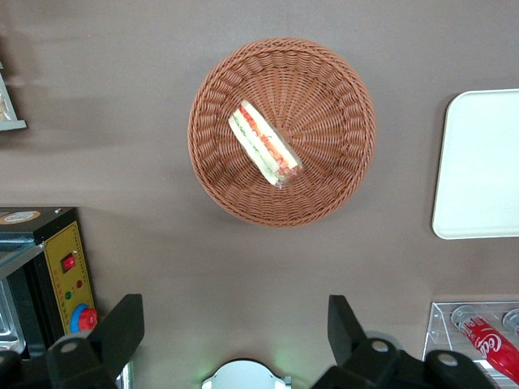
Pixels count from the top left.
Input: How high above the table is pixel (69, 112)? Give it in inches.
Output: Its height is 0.0 in.
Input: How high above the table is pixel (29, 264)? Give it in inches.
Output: It's 5.5 in up.
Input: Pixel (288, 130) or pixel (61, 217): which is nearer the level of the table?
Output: Pixel (288, 130) is lower.
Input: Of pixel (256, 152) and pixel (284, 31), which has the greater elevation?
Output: Pixel (256, 152) is higher.
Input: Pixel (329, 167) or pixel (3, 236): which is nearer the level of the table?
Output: Pixel (329, 167) is lower.
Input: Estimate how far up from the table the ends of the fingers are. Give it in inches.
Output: I'd estimate 16.2 in.
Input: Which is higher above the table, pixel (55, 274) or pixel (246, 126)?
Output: Pixel (55, 274) is higher.
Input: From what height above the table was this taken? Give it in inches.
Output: It's 21.7 in up.
